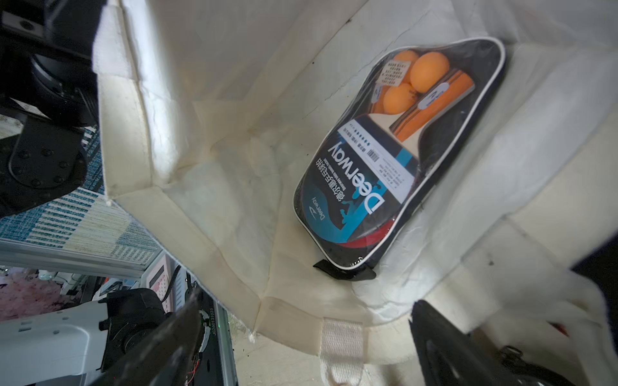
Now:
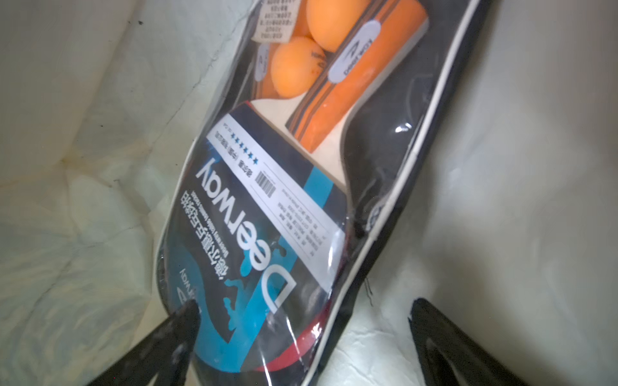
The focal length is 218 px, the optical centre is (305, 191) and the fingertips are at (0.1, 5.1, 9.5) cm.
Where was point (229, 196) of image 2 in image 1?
[349, 161]
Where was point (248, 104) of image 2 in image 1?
[367, 115]
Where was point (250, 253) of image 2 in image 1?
[359, 188]
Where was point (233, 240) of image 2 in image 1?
[349, 182]
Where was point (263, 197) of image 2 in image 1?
[371, 161]
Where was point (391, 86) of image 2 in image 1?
[449, 114]
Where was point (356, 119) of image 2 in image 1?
[429, 127]
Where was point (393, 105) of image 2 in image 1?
[448, 123]
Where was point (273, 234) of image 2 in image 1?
[374, 179]
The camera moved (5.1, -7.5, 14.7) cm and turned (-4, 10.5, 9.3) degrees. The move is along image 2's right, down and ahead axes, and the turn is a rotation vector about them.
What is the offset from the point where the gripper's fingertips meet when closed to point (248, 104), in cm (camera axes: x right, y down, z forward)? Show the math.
In image 1: (367, 115)
Lens distortion: small
Corrected for the turn = (367, 115) rotated by (4, -10.5, -9.3) degrees = (313, 94)
Shift in x = 313 − 248 = 65 px
Pixels from centre = 313 − 305 = 8 px
Depth = (focal length × move right − pixels from centre × move ahead) / shift = (218 × 5.1 − 8 × 14.7) / 65 = (1111.8 − 117.6) / 65 = 994.2 / 65 = 15.3 cm
Right of the camera ≈ -4.0 cm
Down from the camera ≈ -5.7 cm
From the fingertips = (right, down, depth) − fingertips = (-4.0, -5.7, 15.3) − (0.1, 5.1, 9.5) = (-4.1, -10.8, 5.8) cm
Between the fingers? no
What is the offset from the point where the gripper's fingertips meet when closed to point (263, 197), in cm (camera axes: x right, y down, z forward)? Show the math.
In image 1: (371, 161)
Lens distortion: small, but non-square pixels can throw off triangulation
Depth ≈ 13.0 cm
Right of the camera = (x − centre x) × depth / focal length = (263 − 305) × 13.0 / 218 = -2.5 cm
Down from the camera = (y − centre y) × depth / focal length = (197 − 191) × 13.0 / 218 = 0.4 cm
From the fingertips = (right, down, depth) − fingertips = (-2.5, 0.4, 13.0) − (0.1, 5.1, 9.5) = (-2.6, -4.7, 3.5) cm
Between the fingers? no
